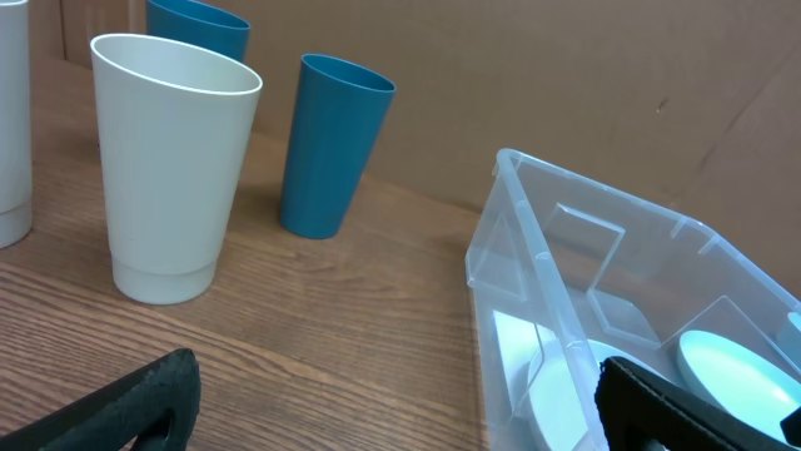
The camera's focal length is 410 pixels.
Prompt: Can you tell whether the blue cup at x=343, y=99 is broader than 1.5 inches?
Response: yes

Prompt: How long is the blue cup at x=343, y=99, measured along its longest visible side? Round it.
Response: Maybe 7 inches.

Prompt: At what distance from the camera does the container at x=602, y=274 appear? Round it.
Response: Depth: 20 inches.

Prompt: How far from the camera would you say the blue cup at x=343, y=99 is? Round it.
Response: Depth: 13 inches.

